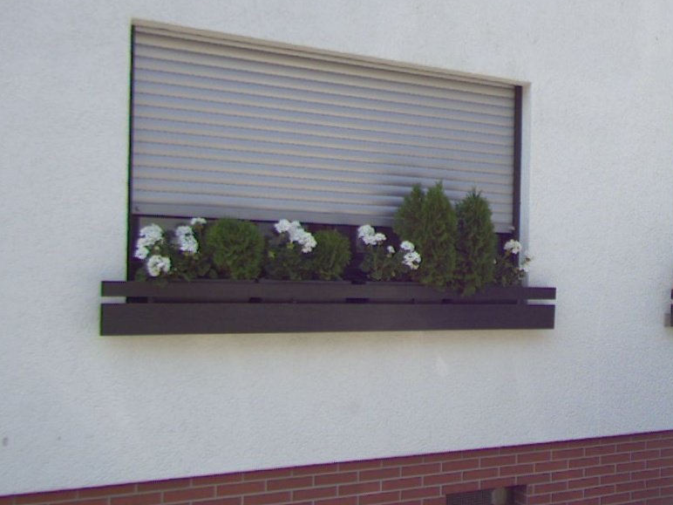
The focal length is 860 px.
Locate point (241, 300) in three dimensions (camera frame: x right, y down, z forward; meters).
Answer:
(-0.44, 0.23, 4.32)

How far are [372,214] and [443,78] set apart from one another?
0.88 m

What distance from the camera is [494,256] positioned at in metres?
4.86

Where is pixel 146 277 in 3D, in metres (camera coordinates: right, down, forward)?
(-0.83, 0.11, 4.08)

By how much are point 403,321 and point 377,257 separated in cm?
37

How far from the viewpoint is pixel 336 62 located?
469 centimetres

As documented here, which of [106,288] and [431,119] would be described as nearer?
[106,288]

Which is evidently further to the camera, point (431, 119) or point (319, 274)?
point (431, 119)

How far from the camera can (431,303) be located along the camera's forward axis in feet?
15.2

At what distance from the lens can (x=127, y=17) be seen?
4.30 metres

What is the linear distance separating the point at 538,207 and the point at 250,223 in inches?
64.9

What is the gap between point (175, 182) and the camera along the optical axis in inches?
173

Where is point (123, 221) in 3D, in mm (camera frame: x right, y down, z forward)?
(-1043, -144, 4583)

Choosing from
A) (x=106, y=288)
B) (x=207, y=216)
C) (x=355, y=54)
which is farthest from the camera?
(x=355, y=54)

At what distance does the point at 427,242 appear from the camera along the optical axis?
15.0ft

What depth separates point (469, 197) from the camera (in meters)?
4.67

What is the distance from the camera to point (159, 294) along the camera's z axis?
13.6ft

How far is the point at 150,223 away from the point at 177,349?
77cm

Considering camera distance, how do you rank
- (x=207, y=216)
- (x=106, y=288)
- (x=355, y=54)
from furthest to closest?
1. (x=355, y=54)
2. (x=207, y=216)
3. (x=106, y=288)

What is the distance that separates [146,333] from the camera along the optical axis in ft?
13.6

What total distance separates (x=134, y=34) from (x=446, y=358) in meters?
2.22

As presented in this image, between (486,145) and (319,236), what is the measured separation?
4.00ft
